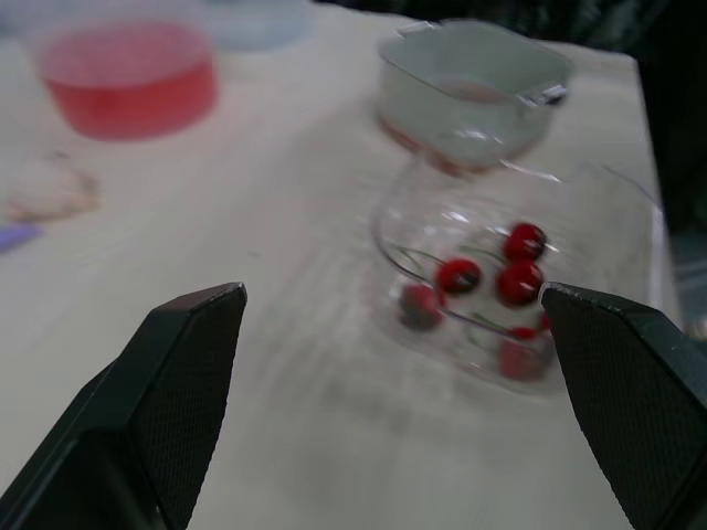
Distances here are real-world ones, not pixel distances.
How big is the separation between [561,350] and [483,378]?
7.05 inches

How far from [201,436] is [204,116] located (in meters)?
0.436

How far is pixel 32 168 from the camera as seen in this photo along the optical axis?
33.5cm

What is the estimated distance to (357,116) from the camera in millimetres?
457

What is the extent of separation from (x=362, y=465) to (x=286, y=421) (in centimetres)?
4.8

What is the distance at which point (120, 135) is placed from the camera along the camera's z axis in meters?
0.410

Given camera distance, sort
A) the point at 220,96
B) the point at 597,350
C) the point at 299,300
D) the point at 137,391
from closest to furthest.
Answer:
1. the point at 137,391
2. the point at 597,350
3. the point at 299,300
4. the point at 220,96

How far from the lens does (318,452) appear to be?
0.230 m

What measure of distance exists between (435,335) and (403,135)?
21.8 centimetres

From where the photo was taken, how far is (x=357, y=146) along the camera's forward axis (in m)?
0.420

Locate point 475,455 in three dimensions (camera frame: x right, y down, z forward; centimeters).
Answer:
(6.5, 10.2, 23.2)

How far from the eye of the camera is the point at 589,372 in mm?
83

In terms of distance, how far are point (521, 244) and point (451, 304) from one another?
0.069 m

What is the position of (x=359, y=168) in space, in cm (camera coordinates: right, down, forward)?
(0.5, -8.9, 39.7)

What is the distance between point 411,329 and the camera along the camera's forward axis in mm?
283

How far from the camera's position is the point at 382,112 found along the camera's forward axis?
16.59 inches

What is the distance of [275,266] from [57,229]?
17.7 cm

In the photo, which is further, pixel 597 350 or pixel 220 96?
pixel 220 96

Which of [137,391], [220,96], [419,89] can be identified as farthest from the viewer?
[220,96]

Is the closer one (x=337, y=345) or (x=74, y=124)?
(x=337, y=345)

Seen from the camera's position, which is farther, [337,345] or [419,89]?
[419,89]

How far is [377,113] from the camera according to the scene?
0.461m

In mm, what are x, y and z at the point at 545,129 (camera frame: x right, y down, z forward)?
(184, -132, 415)
